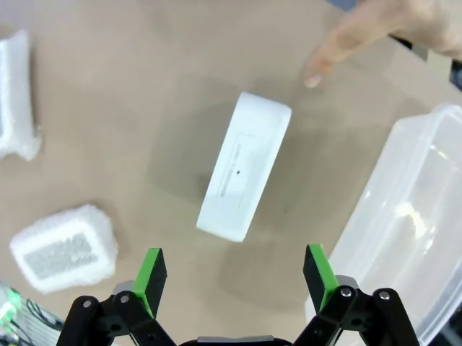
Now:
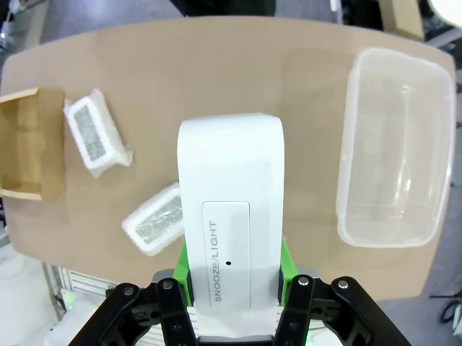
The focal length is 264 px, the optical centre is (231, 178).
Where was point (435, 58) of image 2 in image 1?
out of view
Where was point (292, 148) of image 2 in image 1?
[278, 206]
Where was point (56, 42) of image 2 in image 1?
out of view
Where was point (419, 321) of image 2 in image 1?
out of view
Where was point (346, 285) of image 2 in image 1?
on the gripper
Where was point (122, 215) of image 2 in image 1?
[22, 218]
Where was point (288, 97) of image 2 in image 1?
[299, 126]
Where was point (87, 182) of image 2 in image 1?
out of view
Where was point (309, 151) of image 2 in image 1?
[301, 215]
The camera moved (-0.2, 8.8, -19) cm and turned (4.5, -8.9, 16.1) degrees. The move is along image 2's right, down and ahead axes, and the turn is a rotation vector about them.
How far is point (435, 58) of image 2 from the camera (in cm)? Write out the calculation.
In image 1: out of view, so can't triangulate
Estimated depth ≈ 41.2 cm
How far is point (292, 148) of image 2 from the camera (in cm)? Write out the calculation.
In image 1: (278, 206)
Lens distortion: small
With the camera's turn undone = (278, 206) rotated by (-4.5, 8.9, -16.1) degrees = (331, 208)
Disparity in y = 208 − 148 = 60 px
Pixels from centre = 208 − 178 = 30 px
Depth = (focal length × move down − pixels from centre × move ahead) ÷ disparity = (264 × 8.8 − 30 × (-19)) ÷ 60 = (2323.2 − (-570)) ÷ 60 = 2893.2 ÷ 60 = 48.2 cm
